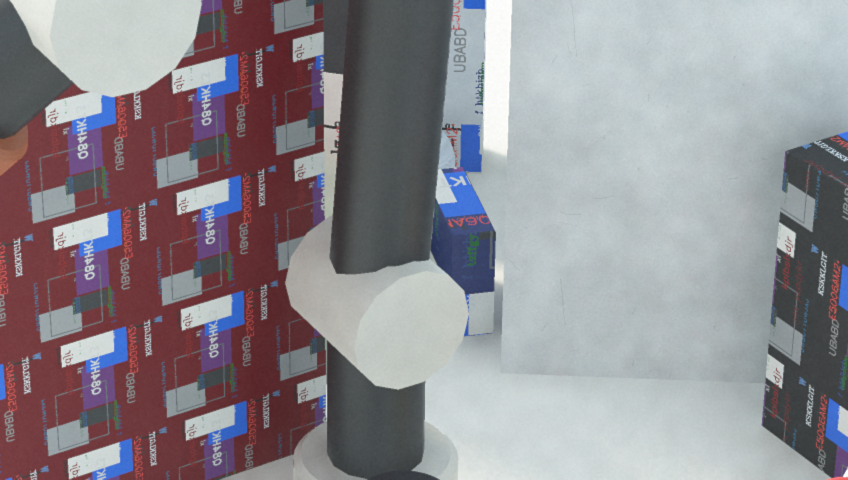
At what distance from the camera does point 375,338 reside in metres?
1.382

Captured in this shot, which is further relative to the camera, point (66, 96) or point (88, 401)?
point (88, 401)

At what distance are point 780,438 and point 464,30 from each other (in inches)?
14.57

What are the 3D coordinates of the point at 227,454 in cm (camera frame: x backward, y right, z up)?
(-149.8, -10.6, -11.6)

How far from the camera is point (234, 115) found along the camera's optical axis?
1401 mm

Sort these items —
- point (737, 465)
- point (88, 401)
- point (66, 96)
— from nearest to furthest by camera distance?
1. point (66, 96)
2. point (88, 401)
3. point (737, 465)

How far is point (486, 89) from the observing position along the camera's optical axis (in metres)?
1.918

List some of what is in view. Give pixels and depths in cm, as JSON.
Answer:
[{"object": "box", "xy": [465, 246], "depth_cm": 160.3}]

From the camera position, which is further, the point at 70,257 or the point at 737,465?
the point at 737,465

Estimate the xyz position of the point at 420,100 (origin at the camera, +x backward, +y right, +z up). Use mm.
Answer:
(-1344, -2, 68)

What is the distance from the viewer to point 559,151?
1526 mm

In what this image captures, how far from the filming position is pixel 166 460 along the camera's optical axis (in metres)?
1.476

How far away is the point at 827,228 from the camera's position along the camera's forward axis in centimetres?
145.4

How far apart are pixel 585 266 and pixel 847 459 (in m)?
0.185

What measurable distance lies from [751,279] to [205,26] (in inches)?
14.70

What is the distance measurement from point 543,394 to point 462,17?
29.1cm

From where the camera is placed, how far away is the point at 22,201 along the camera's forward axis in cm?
135.3

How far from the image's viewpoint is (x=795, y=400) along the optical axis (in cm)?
152.0
